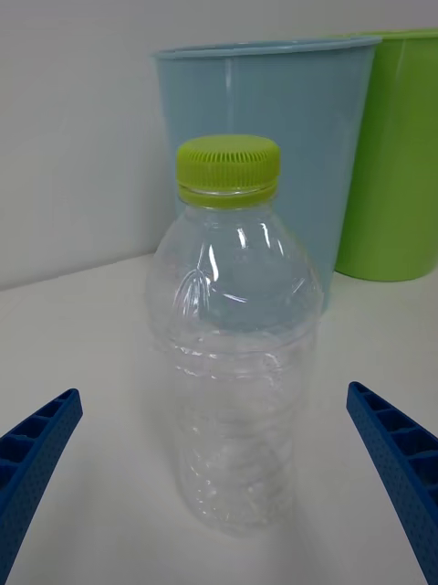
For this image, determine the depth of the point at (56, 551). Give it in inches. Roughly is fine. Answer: 8
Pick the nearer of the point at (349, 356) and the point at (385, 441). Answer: point at (385, 441)
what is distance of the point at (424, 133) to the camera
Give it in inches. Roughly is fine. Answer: 12
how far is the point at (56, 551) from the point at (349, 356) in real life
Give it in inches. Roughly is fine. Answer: 10
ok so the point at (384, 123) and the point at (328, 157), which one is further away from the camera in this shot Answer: point at (384, 123)
